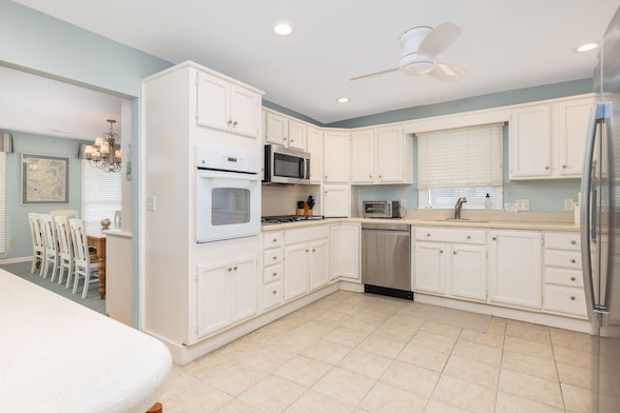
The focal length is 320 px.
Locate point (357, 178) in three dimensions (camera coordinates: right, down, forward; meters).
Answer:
(0.66, -0.39, 4.45)

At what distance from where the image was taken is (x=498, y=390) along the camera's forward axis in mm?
2043

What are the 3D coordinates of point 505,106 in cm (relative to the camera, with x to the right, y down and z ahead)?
(215, -110, 355)

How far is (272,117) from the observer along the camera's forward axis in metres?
3.59

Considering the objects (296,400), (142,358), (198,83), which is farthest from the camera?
(198,83)

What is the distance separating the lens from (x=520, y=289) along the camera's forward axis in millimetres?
3185

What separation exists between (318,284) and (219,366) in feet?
5.48

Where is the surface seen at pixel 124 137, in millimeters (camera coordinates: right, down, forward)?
(-1767, -660, 2973)

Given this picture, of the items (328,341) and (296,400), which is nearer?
(296,400)

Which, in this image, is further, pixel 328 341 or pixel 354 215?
pixel 354 215

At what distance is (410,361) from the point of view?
93.9 inches

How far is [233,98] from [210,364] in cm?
210

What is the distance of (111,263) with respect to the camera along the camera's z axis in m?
3.09

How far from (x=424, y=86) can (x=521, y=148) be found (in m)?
1.21

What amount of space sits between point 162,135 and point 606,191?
8.63 feet

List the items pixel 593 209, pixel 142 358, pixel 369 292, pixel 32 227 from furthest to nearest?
1. pixel 32 227
2. pixel 369 292
3. pixel 593 209
4. pixel 142 358

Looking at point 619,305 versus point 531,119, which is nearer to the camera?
point 619,305

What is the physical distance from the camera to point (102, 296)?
3.84m

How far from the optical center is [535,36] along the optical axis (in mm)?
2515

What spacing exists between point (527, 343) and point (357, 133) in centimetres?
301

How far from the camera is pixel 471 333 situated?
2908 mm

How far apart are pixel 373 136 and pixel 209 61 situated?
2.35 metres

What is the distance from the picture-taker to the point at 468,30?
2.41 m
